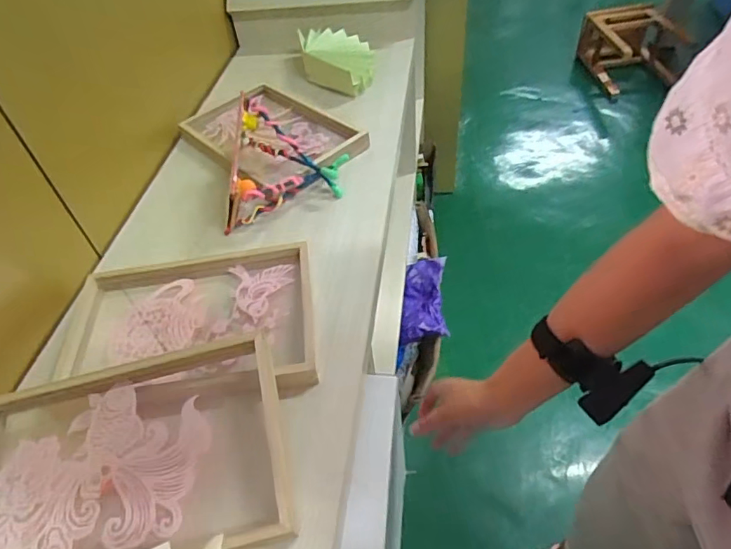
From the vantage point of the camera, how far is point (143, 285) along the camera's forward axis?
65.3 cm

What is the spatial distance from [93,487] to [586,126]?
2.182m

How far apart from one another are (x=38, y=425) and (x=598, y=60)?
2515mm

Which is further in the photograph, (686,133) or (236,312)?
(236,312)

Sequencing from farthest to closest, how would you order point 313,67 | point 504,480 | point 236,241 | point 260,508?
point 504,480
point 313,67
point 236,241
point 260,508

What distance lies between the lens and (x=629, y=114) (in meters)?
2.118

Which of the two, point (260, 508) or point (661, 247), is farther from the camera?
point (260, 508)

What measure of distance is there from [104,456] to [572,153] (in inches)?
78.24

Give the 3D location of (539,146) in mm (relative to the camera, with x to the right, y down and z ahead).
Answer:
(687, -508, 2035)

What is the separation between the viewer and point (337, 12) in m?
1.019

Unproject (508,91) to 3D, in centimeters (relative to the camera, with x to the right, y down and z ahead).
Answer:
(62.1, -79.7, 223.6)

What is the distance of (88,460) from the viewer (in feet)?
1.526

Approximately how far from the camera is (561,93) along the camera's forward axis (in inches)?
90.03

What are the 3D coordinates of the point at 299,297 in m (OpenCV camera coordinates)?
(-0.082, 0.028, 0.614)

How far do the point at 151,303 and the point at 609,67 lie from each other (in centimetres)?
228.4

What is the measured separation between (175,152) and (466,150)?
4.599 feet

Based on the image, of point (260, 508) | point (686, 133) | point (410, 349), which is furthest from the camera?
point (410, 349)

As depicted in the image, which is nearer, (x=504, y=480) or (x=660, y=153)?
(x=660, y=153)

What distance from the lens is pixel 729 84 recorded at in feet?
0.848

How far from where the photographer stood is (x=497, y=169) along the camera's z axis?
1.944 metres

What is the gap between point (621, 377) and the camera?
0.472 m

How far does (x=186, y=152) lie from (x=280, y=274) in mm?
355

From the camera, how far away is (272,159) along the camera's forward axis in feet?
2.597
